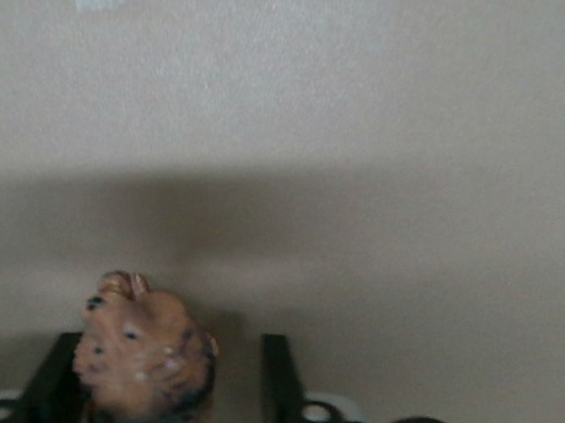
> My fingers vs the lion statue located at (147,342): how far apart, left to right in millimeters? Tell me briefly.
Roughly 3 millimetres left for the lion statue located at (147,342).
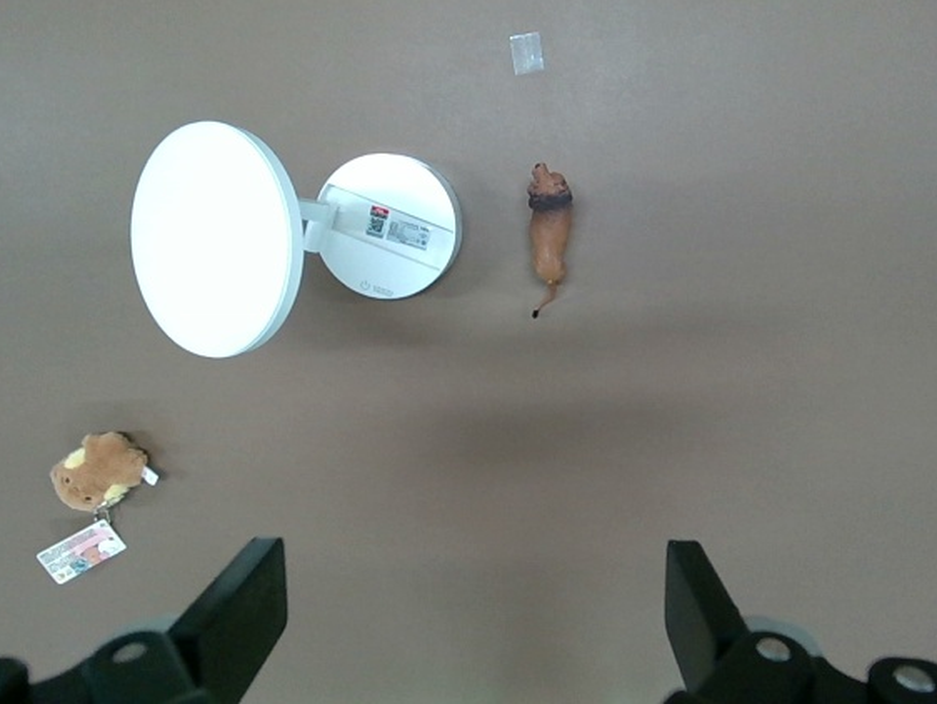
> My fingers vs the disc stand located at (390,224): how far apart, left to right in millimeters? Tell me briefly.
Roughly 94 millimetres left for the disc stand located at (390,224).
